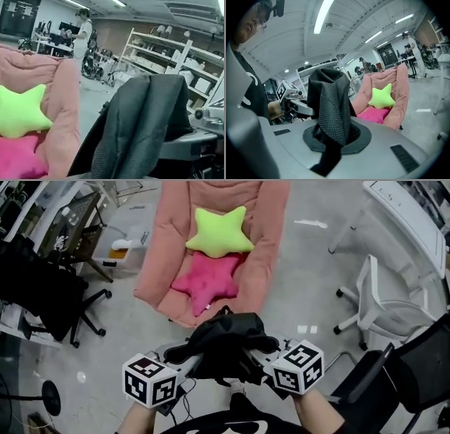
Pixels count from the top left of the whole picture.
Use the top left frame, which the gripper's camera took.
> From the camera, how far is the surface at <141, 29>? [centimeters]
430.0 cm
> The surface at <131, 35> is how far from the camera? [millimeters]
4341 mm
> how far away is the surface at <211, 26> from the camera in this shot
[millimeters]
2667 mm
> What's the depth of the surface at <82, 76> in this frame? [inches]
158.5 in
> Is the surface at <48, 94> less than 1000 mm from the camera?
yep
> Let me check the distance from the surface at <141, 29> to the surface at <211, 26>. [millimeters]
2191 mm
